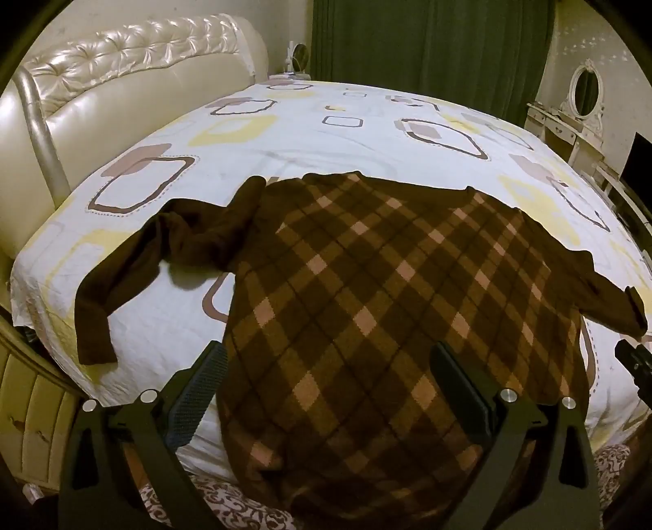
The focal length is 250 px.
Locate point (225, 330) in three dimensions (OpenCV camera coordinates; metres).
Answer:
(-0.085, 0.048, 0.191)

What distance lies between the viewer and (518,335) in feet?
0.602

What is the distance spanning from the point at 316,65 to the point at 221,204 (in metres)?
2.829

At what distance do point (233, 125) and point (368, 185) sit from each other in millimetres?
496

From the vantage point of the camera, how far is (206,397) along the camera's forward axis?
0.081m

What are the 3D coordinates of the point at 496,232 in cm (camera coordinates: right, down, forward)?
(23.3, -5.5, 28.5)

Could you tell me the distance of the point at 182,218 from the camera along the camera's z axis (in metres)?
0.242

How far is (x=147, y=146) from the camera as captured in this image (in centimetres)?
51.0

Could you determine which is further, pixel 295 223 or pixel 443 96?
pixel 443 96

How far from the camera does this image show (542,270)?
0.797 ft

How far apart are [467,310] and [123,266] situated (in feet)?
1.163

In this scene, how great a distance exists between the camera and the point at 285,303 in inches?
8.17

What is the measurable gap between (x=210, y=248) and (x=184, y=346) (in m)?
0.093

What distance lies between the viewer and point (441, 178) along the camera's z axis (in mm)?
386

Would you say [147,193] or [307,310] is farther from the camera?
[147,193]

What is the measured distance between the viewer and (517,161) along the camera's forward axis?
0.537 metres

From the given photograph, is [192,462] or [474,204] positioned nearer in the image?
[192,462]

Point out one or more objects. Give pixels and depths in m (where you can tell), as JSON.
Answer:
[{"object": "cream tufted headboard", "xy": [122, 82]}, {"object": "bed sheet", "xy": [309, 135], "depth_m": 0.495}, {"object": "tan diamond check", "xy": [366, 294], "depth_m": 0.215}]
